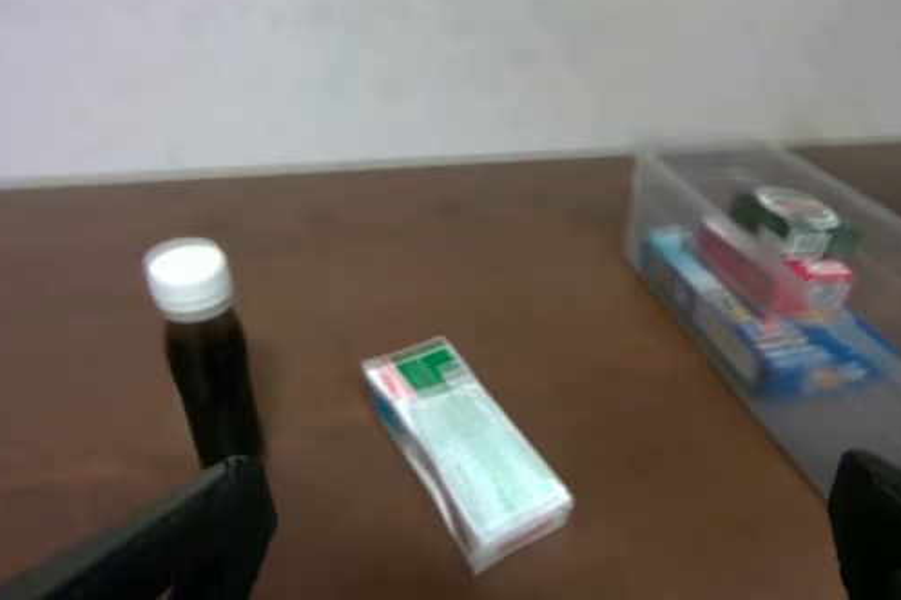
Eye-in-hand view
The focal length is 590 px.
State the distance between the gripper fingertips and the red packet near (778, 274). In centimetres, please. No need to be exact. I estimate 26 centimetres.
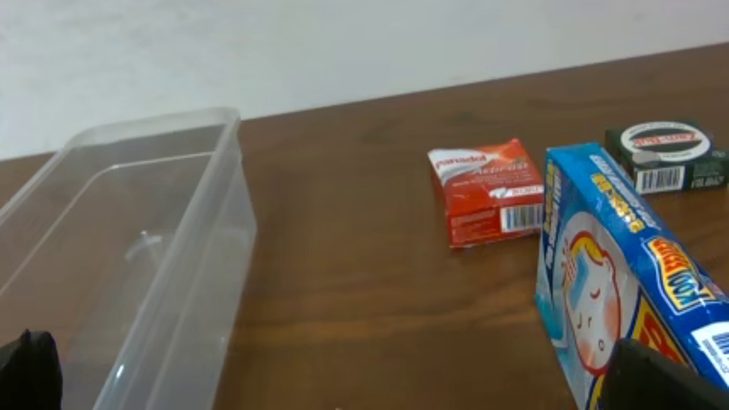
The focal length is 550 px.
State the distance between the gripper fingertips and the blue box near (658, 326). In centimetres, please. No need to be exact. I estimate 14 centimetres.
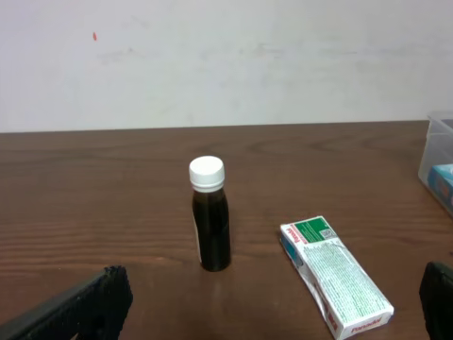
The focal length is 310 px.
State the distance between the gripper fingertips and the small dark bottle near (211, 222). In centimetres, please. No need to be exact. I estimate 18 centimetres.
